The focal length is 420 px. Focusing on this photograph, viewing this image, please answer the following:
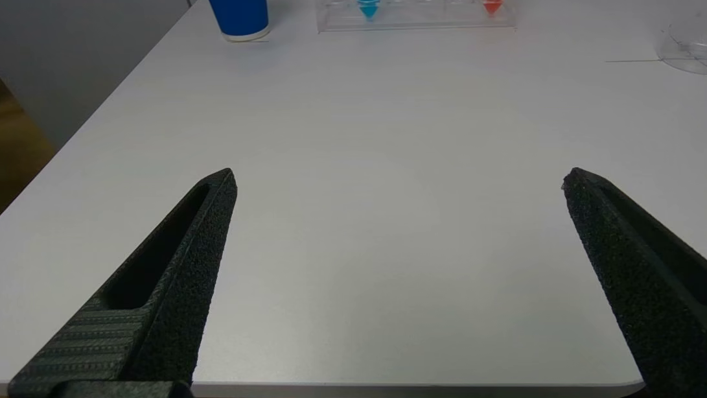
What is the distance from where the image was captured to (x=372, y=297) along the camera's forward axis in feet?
0.776

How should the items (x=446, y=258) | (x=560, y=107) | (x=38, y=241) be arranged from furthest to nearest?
(x=560, y=107)
(x=38, y=241)
(x=446, y=258)

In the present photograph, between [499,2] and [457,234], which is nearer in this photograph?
[457,234]

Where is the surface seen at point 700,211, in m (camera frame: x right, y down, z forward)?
(0.228, 0.008, 0.264)

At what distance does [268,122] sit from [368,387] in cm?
24.4

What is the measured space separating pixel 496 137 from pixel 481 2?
252 mm

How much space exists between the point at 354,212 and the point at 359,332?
8.8 centimetres

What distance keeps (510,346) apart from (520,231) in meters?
0.081

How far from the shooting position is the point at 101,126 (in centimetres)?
38.6

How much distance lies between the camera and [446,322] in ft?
0.728

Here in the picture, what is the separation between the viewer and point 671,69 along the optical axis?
39.6 centimetres

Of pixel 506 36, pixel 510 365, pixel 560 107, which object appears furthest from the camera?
pixel 506 36

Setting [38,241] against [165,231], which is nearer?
[165,231]

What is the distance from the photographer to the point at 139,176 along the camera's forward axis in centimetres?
33.0

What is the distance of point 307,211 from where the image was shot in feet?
0.947

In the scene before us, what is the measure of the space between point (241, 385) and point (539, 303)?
161mm

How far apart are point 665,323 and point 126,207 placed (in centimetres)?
31.9

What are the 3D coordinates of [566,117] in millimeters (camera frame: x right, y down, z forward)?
(182, -70, 349)

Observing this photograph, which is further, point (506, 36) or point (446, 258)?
point (506, 36)

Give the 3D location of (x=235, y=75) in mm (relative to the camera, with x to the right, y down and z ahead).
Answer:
(-123, -130, 440)

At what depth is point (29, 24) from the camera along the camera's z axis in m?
0.733

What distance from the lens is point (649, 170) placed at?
295 millimetres

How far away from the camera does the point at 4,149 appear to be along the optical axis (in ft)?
5.086
